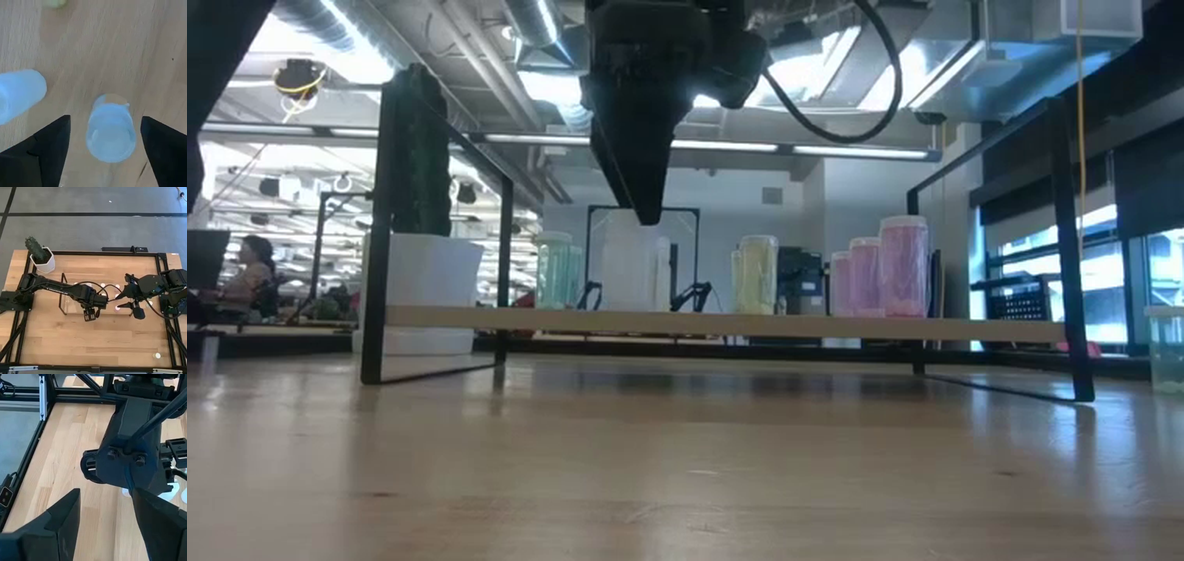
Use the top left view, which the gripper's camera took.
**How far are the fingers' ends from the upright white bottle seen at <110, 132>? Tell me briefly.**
I estimate 0.8 centimeters.

